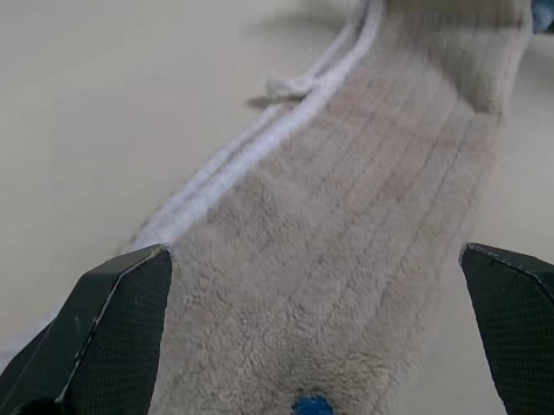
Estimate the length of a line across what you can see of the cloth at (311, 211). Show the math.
Actual size ≈ 10.5 cm
Edges: (200, 171), (448, 260)
Size in the image = sqrt((448 - 200)^2 + (260 - 171)^2) = 263 px
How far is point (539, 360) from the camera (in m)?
0.073
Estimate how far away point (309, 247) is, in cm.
16.7
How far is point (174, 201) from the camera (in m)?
0.180
